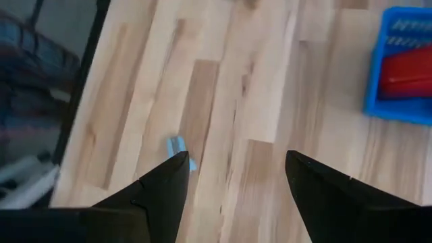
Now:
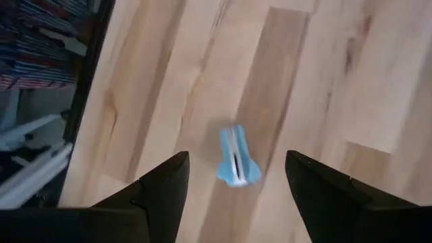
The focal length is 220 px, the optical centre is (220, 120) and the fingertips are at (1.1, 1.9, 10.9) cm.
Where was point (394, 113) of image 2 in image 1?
[272, 117]
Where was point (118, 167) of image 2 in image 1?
[97, 177]
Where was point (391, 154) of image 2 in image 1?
[273, 143]
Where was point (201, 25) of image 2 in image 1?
[153, 71]
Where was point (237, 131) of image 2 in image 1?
[178, 140]
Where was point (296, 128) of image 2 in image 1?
[217, 135]
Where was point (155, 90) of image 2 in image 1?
[123, 119]
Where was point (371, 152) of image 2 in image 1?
[261, 145]
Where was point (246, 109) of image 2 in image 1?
[185, 125]
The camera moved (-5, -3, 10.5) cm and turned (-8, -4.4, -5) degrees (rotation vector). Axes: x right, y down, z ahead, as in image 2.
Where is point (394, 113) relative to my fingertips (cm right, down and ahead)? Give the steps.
Same point in image 1: (272, 117)
Lens distortion: small
Corrected for the turn = (272, 117) rotated by (8, 4.4, 5) degrees = (292, 91)
Disparity in x = 292 - 394 = -102 px
Pixels from centre = 292 - 220 = 72 px
Depth = (focal length * move right - pixels from centre * move ahead) / disparity = (220 * (-5) - 72 * 10.5) / (-102) = (-1100 - 756) / (-102) = -1856 / (-102) = 18.2 cm
Right of the camera = (x - centre x) * depth / focal length = (394 - 220) * 18.2 / 220 = 14.4 cm
Down from the camera = (y - centre y) * depth / focal length = (113 - 120) * 18.2 / 220 = -0.6 cm
Offset = (right, down, depth) - fingertips = (14.4, -0.6, 18.2) - (1.1, 1.9, 10.9) = (13.3, -2.5, 7.3) cm
Between the fingers? no
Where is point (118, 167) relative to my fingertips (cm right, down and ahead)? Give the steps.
Same point in image 1: (97, 177)
Lens distortion: small
Corrected for the turn = (97, 177) rotated by (8, 4.4, 5) degrees = (118, 134)
Disparity in y = 134 - 167 = -33 px
Pixels from centre = 134 - 120 = 14 px
Depth = (focal length * move down - pixels from centre * move ahead) / disparity = (220 * (-3) - 14 * 10.5) / (-33) = (-660 - 147) / (-33) = -807 / (-33) = 24.5 cm
Right of the camera ~ -11.5 cm
Down from the camera ~ 5.3 cm
Offset = (right, down, depth) - fingertips = (-11.5, 5.3, 24.5) - (1.1, 1.9, 10.9) = (-12.6, 3.4, 13.6) cm
Between the fingers? no
